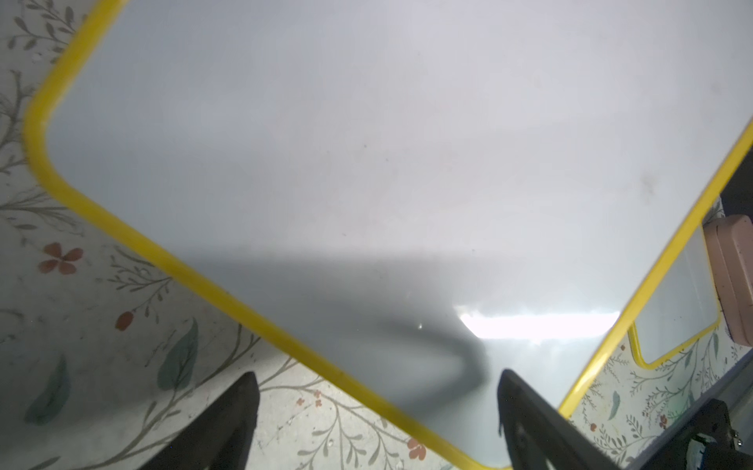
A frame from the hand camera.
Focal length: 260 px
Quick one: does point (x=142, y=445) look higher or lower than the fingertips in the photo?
lower
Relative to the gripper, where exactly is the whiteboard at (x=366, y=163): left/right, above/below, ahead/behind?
left: 3 millimeters, then up: 67 millimeters, then forward: 31 millimeters
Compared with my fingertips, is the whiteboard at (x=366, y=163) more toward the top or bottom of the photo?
top
